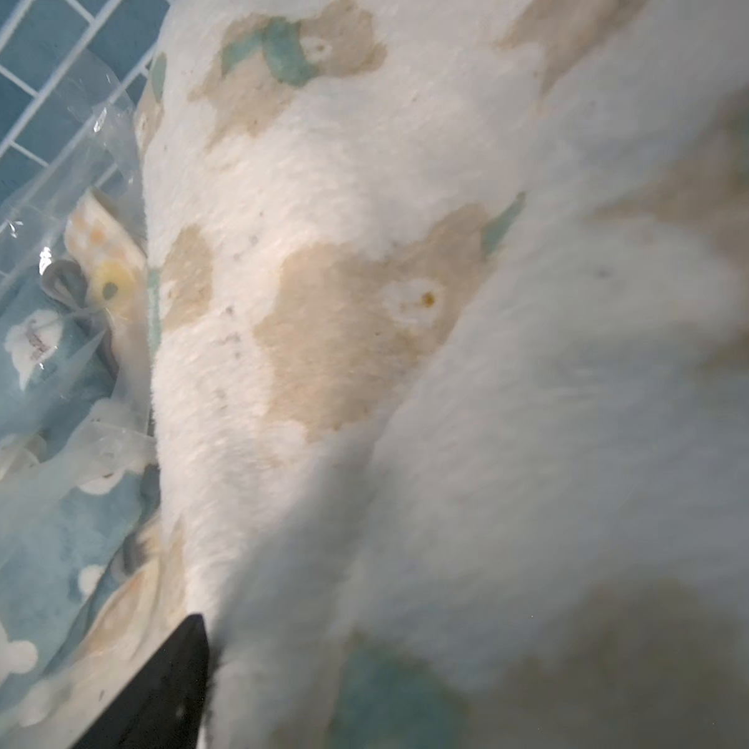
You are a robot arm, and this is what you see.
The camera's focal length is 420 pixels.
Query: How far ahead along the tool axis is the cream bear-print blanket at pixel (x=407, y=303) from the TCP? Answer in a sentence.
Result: Along the tool axis, the cream bear-print blanket at pixel (x=407, y=303) sits beyond the tool tip by 2 in.
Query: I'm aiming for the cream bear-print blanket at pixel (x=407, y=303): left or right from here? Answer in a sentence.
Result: From the hand's current position, the cream bear-print blanket at pixel (x=407, y=303) is to the right.
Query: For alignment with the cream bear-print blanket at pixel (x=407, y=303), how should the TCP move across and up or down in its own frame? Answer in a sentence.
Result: The alignment correction needed for the cream bear-print blanket at pixel (x=407, y=303) in the end effector's frame is 1 in right and 2 in up.
